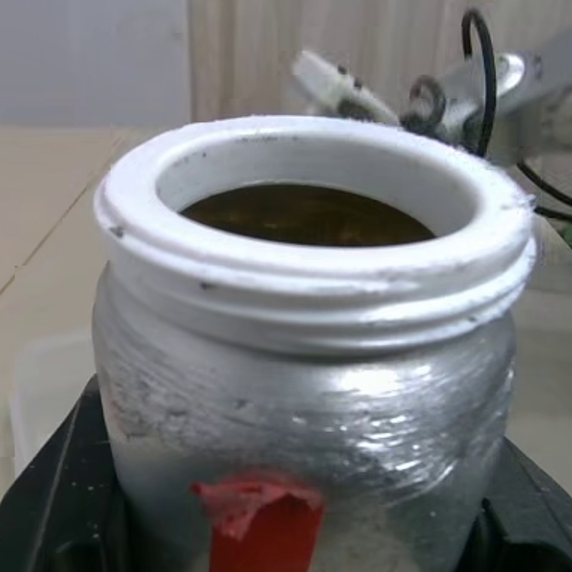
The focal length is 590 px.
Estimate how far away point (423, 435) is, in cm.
5.5
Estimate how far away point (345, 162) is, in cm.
6.7
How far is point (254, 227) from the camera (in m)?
0.071
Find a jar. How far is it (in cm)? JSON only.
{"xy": [347, 371], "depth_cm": 5.3}
